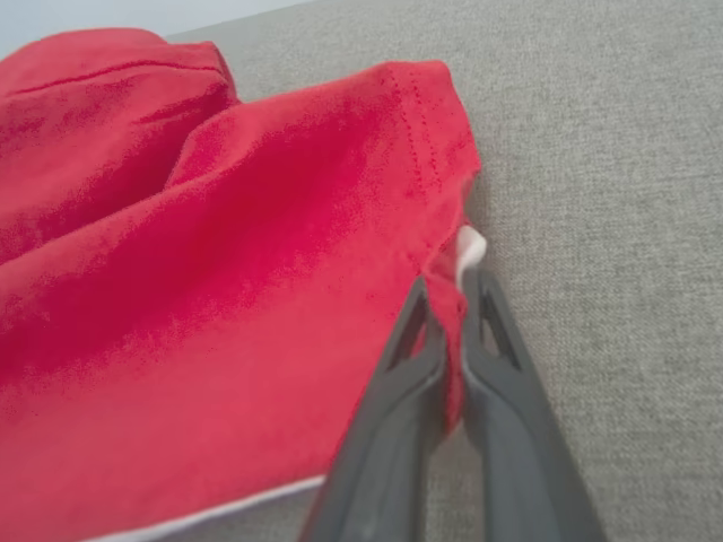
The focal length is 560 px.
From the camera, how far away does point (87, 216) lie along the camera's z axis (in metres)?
0.162

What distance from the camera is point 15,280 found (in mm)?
151

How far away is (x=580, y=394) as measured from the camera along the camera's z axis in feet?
0.366

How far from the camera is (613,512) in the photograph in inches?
3.75

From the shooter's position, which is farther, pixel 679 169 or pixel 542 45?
pixel 542 45

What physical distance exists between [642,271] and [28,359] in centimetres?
15.6

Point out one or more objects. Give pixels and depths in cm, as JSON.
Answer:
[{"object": "garment", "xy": [89, 276], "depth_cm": 15.2}]

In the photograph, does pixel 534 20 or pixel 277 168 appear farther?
pixel 534 20

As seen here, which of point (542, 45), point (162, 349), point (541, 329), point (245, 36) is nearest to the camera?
point (541, 329)

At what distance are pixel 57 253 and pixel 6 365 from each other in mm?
32

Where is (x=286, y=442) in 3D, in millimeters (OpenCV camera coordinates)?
(-16, 38, 130)

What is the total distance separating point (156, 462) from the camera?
0.461 feet

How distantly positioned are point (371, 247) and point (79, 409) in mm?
84

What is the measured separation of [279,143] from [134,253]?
4.6 centimetres

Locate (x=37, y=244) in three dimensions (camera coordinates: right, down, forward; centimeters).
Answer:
(-8.2, -0.7, 16.1)

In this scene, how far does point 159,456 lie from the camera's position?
142mm

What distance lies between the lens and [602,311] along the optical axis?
0.122 m

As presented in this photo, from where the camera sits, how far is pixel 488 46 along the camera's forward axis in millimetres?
227
